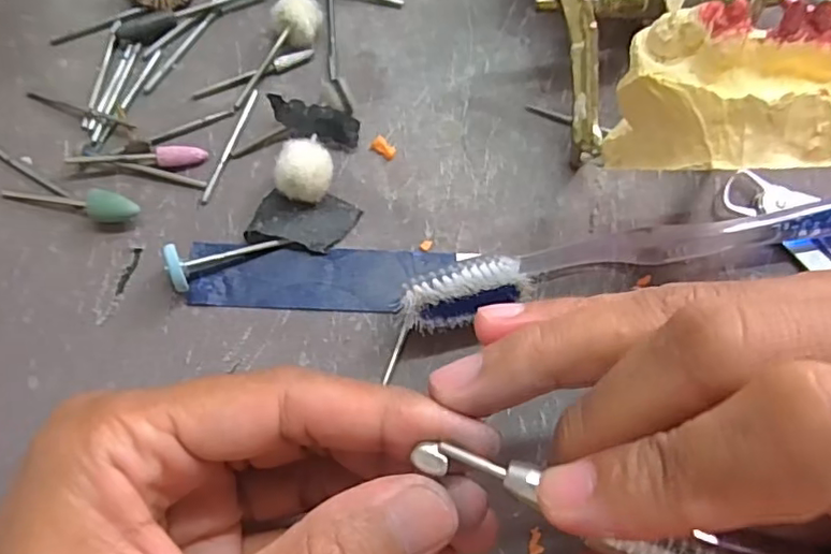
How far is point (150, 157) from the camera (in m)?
0.201
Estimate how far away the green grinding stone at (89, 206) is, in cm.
20.0
